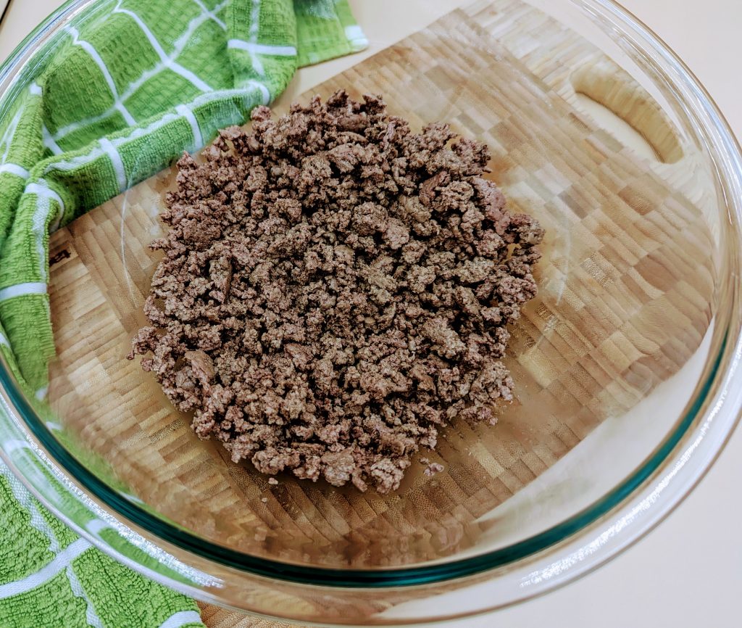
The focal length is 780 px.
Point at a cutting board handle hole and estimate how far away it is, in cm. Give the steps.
Pixel: (626, 112)
Endpoints: (577, 69), (680, 159)
Apparent size = √((680 − 577)² + (159 − 69)²) = 137 px
True size ≈ 6.8 cm
Depth = focal length × true size ÷ apparent size = 780 × 6.8 ÷ 137 = 38.7 cm
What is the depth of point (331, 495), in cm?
34.7
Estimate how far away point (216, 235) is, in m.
0.370
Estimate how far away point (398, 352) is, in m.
0.349
